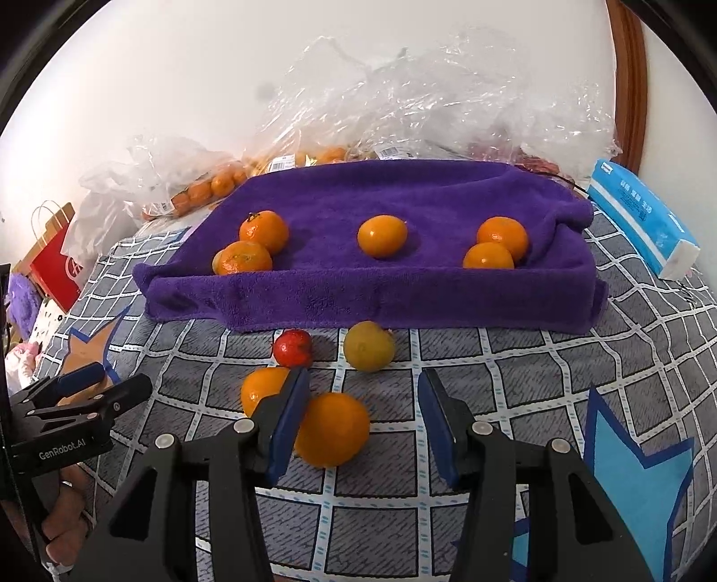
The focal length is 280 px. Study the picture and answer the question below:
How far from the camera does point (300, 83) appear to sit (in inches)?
11.62

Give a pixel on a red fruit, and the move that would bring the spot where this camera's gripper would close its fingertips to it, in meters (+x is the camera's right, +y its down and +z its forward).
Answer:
(292, 348), offset (-0.039, -0.013, 0.015)

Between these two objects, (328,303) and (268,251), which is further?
(268,251)

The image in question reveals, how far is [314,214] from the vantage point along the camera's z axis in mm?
278

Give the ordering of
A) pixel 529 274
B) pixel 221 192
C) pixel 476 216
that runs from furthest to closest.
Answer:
pixel 221 192
pixel 476 216
pixel 529 274

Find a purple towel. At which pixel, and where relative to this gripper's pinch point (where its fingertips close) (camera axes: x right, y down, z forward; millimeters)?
(359, 287), offset (-4, -46, 23)

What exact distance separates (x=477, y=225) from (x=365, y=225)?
4.09 inches

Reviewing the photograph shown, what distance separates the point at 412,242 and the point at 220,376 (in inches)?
6.95

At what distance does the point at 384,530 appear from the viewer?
0.287 ft

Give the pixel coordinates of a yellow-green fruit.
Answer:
(369, 346)

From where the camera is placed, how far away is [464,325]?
15.9 centimetres

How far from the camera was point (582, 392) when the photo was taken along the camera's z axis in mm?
113

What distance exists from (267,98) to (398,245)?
0.397 metres

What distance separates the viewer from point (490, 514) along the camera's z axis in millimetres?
43

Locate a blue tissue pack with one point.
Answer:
(641, 220)

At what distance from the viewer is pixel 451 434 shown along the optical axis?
7.3cm

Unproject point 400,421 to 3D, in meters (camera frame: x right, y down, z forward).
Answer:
(0.018, 0.058, 0.127)

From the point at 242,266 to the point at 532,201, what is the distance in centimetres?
25.1

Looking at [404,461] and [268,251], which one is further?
[268,251]

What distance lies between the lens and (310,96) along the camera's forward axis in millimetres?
313

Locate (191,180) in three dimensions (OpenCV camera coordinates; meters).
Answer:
(-0.260, -0.186, 0.325)
